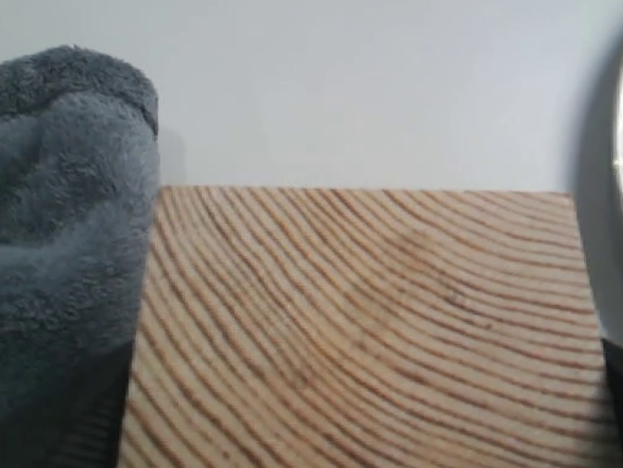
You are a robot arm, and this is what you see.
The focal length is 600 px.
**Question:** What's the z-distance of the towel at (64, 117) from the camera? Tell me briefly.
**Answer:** It's 171mm away.

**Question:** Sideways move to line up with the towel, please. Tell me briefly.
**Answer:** 86mm left, approximately.

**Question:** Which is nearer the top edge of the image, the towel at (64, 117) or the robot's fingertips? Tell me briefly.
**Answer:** The towel at (64, 117) is closer to the top edge than the robot's fingertips.

